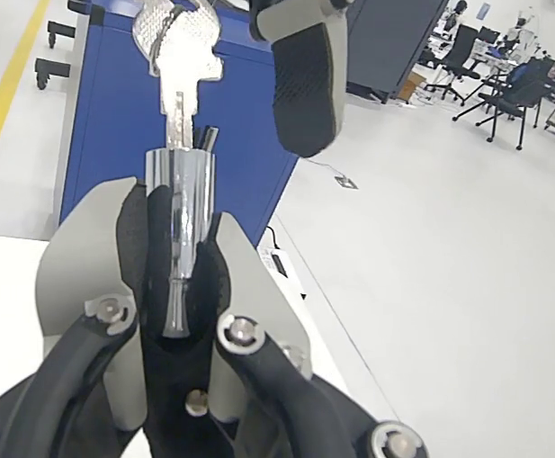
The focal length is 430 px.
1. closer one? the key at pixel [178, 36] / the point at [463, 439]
The key at pixel [178, 36]
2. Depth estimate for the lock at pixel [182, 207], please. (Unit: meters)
Around 0.111 meters
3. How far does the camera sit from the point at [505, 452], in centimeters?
Around 150.5 centimeters
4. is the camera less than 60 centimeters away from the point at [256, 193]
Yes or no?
No
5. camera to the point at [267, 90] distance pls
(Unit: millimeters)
Around 1092 millimeters
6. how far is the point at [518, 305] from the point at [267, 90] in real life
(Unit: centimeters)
Around 185.6 centimeters
